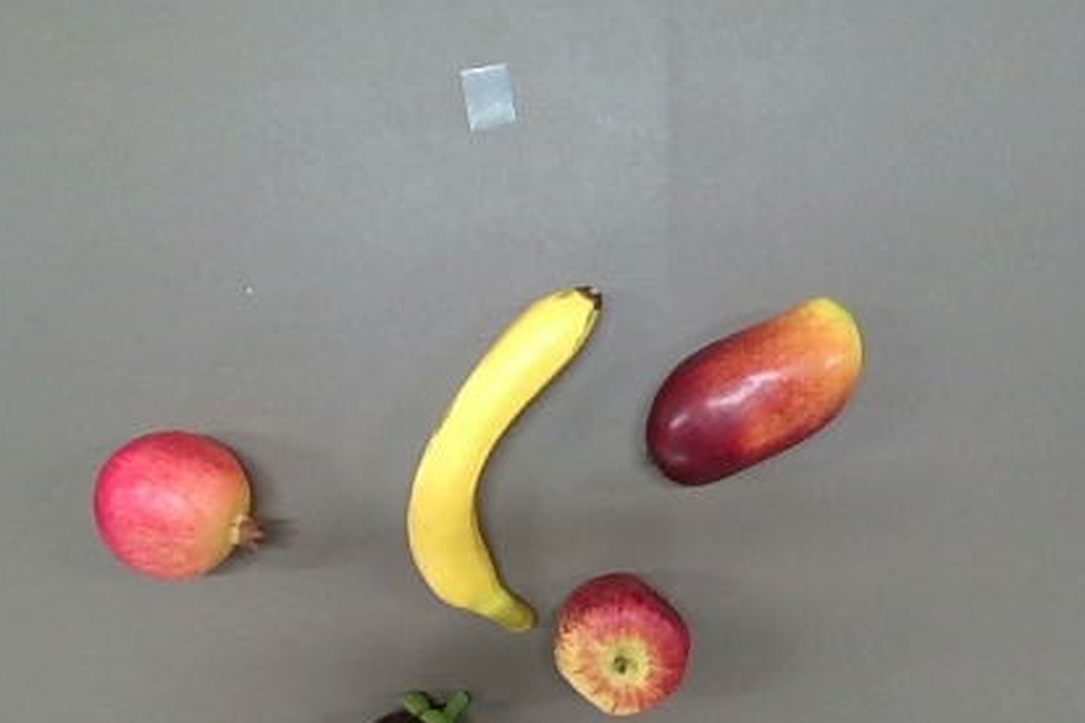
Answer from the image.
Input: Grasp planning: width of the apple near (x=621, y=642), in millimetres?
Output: 72
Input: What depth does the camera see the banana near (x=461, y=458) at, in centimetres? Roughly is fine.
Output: 52
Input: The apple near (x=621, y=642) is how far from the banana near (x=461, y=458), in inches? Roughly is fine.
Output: 5
